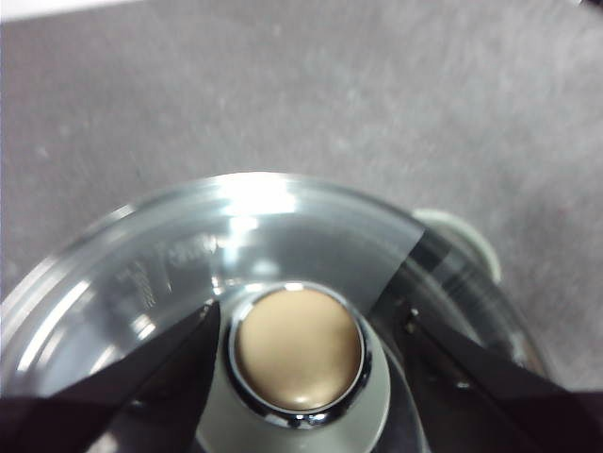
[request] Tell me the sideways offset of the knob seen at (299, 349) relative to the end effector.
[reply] left: 3 mm
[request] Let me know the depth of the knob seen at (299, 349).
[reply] 128 mm
